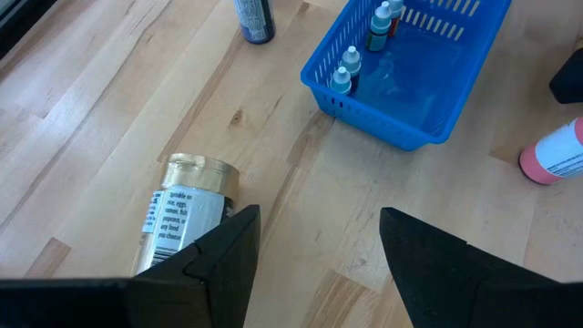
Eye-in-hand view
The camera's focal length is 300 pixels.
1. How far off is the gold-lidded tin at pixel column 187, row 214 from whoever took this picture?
19.0 centimetres
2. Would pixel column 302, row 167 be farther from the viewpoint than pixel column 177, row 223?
Yes
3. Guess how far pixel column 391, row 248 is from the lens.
9.5 centimetres
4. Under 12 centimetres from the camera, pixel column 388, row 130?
No
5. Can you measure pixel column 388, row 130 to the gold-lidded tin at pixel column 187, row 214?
15.7 centimetres
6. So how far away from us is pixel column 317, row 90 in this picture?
21.8 centimetres
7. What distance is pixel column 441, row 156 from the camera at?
25.1 centimetres
